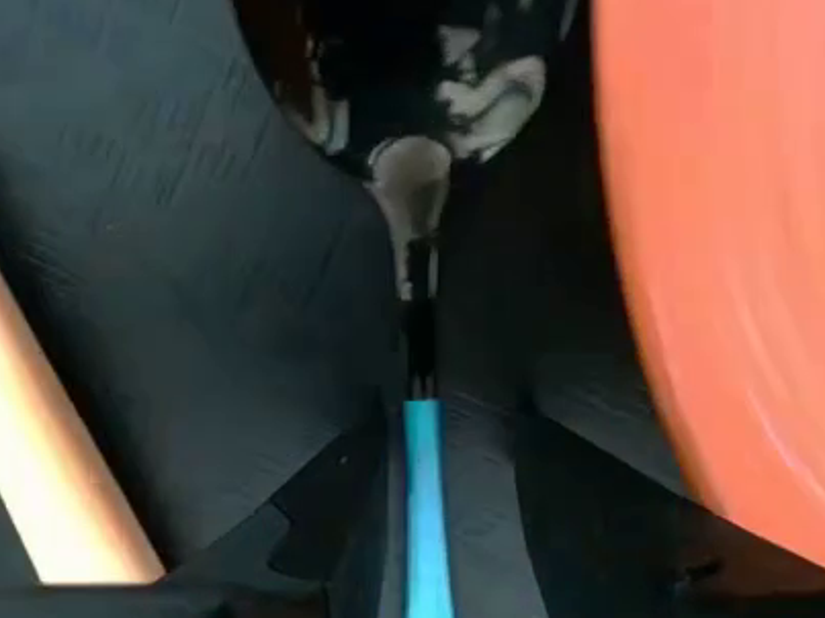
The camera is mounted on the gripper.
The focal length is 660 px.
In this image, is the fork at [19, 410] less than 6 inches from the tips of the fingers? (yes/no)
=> Yes.
